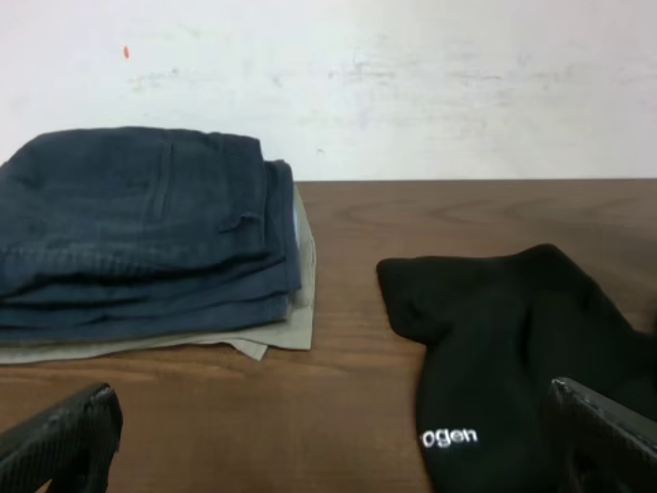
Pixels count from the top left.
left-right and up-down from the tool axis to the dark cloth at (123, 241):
15 centimetres left, then 7 centimetres down.
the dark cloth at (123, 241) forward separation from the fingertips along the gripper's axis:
22 centimetres.
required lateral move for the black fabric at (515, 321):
Right.
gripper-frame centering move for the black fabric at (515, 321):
15 centimetres right, then 14 centimetres down.
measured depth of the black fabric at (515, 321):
36 centimetres.
